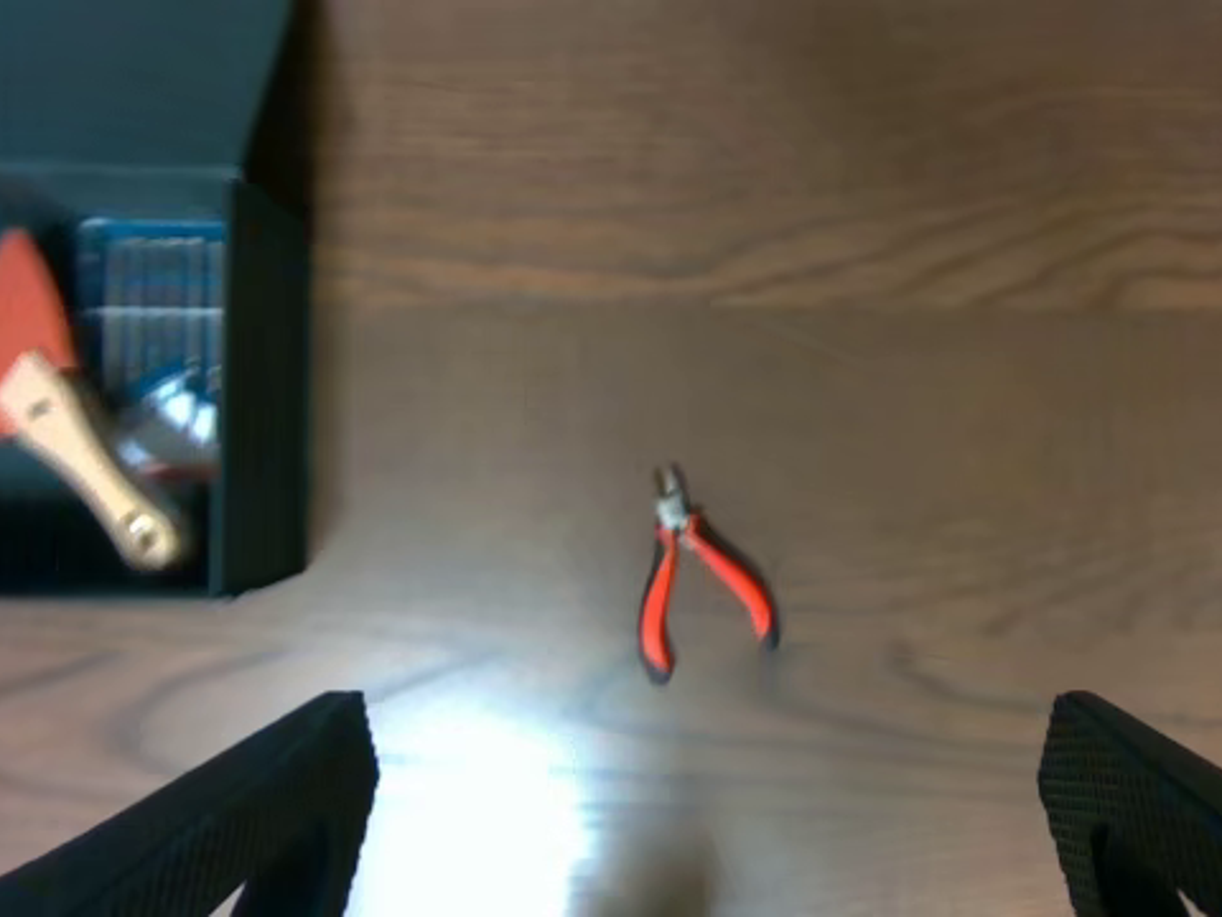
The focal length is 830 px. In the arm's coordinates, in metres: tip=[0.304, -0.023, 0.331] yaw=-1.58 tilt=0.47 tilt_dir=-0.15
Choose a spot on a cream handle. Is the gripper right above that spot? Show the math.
Cream handle: pixel (34, 396)
Spot straight below the gripper: (660, 547)
Offset right in the picture ≈ -0.297 m
Offset up in the picture ≈ 0.073 m
Picture right, in the arm's axes = (cos(yaw), sin(yaw)) = (cos(-1.58), sin(-1.58)) = (-0.009, -1.000)
Picture up, in the arm's axes = (-sin(yaw), cos(yaw)) = (1.000, -0.009)
Move = offset right * picture right + offset up * picture up = -0.297 * (-0.009, -1.000) + 0.073 * (1.000, -0.009) = (0.076, 0.296) m
New position = tip + move = (0.304, -0.023) + (0.076, 0.296) = (0.380, 0.273) m
Length of the move = sqrt(0.076^2 + 0.296^2) = 0.306 m
Lined up (within 0.02 m)? 0.306 >= 0.02, so no
